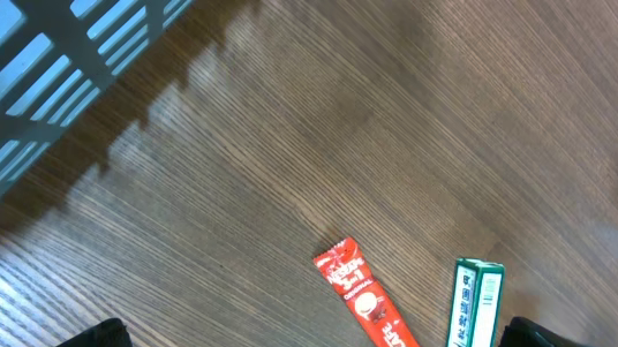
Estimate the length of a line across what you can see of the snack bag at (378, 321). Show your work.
Real span: about 3.0 cm
Endpoints: (366, 330), (396, 309)
Apparent span = sqrt((396 - 366)^2 + (330 - 309)^2) = 37 px
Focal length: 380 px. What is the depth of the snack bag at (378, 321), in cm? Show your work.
Distance = focal length * real span / apparent span = 380 * 3.0 / 37 = 30.8 cm
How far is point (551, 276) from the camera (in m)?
0.36
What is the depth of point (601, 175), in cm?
37.1
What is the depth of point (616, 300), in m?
0.39
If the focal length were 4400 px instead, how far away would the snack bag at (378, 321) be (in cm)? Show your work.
Distance = focal length * real span / apparent span = 4400 * 3.0 / 37 = 356.8 cm
